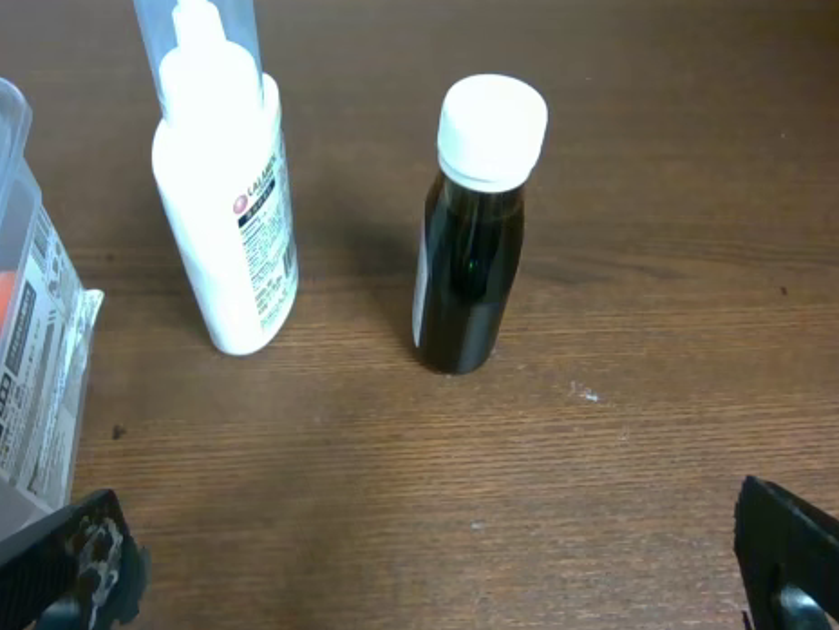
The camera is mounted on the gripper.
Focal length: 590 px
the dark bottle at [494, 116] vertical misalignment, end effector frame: Up: 5.2 centimeters.
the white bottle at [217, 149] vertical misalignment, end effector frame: Up: 4.3 centimeters.
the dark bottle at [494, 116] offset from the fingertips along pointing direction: 9.9 centimeters.
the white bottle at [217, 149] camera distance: 16.7 centimeters.
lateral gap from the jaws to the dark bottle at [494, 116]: Right: 2.4 centimeters.
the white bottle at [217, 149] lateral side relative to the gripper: Left.
